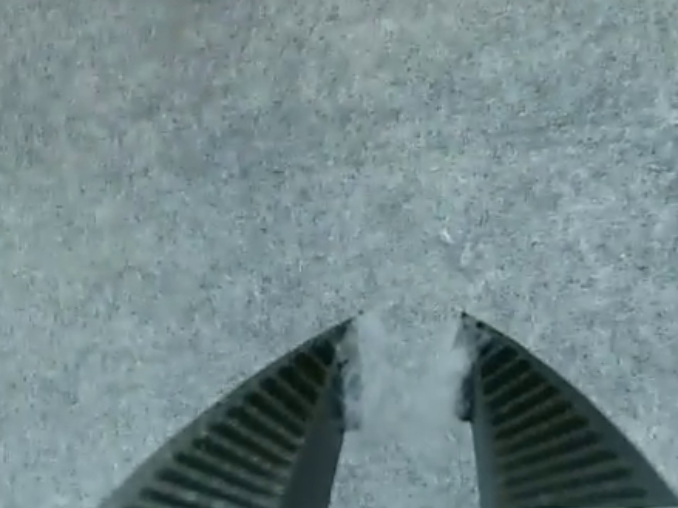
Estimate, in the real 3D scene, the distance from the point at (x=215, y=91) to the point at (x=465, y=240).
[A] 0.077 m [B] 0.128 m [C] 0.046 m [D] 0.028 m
[B] 0.128 m
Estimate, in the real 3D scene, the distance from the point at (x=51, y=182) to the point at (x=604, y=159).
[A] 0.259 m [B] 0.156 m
[A] 0.259 m
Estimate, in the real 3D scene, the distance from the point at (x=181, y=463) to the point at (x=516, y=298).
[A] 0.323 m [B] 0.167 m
[B] 0.167 m
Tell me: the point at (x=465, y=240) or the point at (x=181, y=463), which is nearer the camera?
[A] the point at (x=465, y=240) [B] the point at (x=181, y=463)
[B] the point at (x=181, y=463)
